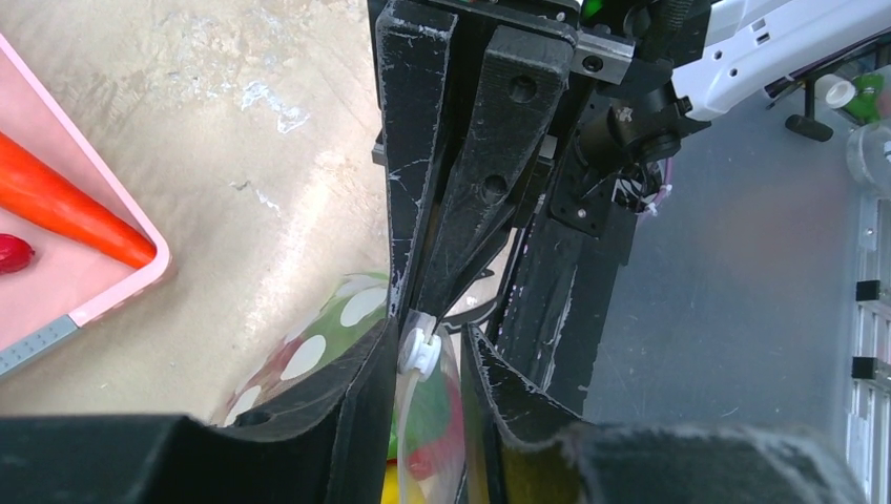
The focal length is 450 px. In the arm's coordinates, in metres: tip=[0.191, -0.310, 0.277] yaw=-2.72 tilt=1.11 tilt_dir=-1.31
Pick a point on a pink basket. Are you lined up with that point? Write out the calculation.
Pink basket: at (76, 284)
Where the gripper would land, going straight down: (421, 330)
Error right in the image ≈ -0.202 m
Error up in the image ≈ 0.046 m
Image right, in the arm's axes = (cos(yaw), sin(yaw)) = (cos(-2.72), sin(-2.72)) = (-0.912, -0.409)
Image up, in the arm's axes = (-sin(yaw), cos(yaw)) = (0.409, -0.912)
Move = error right × image right + error up × image up = -0.202 × (-0.912, -0.409) + 0.046 × (0.409, -0.912) = (0.203, 0.041) m
Target = tip + move = (0.191, -0.310) + (0.203, 0.041) = (0.394, -0.269) m
Length of the move = √(0.203² + 0.041²) = 0.207 m
Lined up (within 0.02 m)? 0.207 ≥ 0.02, so no
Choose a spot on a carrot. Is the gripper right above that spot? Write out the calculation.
Carrot: at (38, 194)
Where the gripper would land, going straight down: (421, 330)
Error right in the image ≈ -0.221 m
Error up in the image ≈ 0.101 m
Image right, in the arm's axes = (cos(yaw), sin(yaw)) = (cos(-2.72), sin(-2.72)) = (-0.912, -0.409)
Image up, in the arm's axes = (-sin(yaw), cos(yaw)) = (0.409, -0.912)
Move = error right × image right + error up × image up = -0.221 × (-0.912, -0.409) + 0.101 × (0.409, -0.912) = (0.243, -0.002) m
Target = tip + move = (0.191, -0.310) + (0.243, -0.002) = (0.434, -0.312) m
Length of the move = √(0.243² + (-0.002)²) = 0.243 m
Lined up (within 0.02 m)? 0.243 ≥ 0.02, so no
